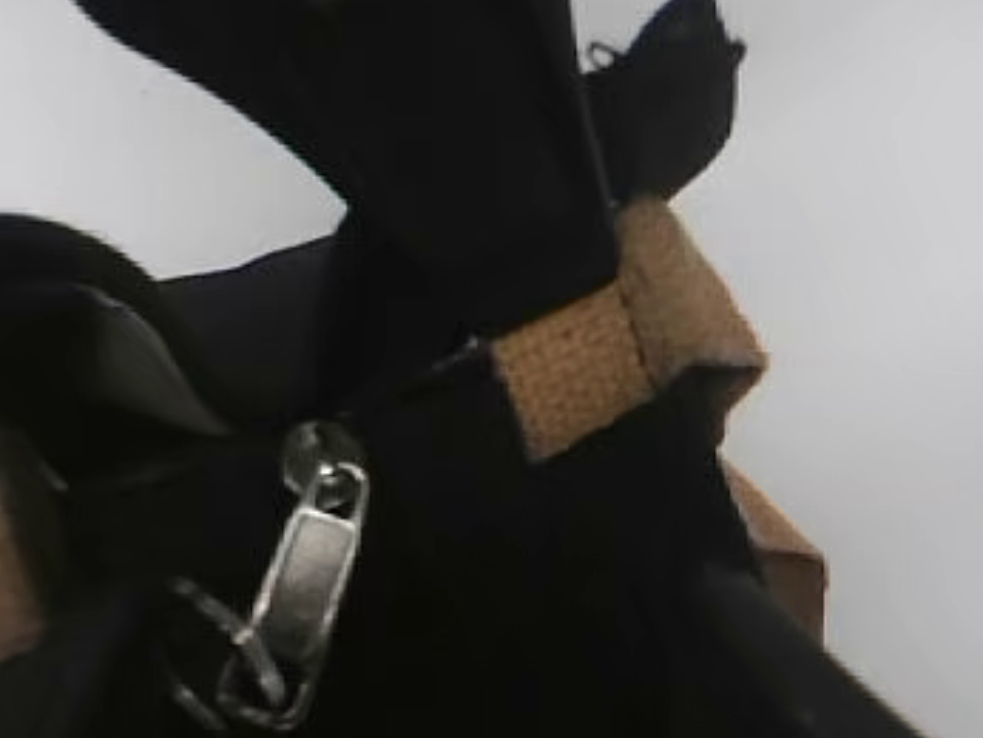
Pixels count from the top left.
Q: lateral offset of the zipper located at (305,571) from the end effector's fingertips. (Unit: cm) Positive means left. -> +1.2
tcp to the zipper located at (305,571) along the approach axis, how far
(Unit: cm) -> 2.7
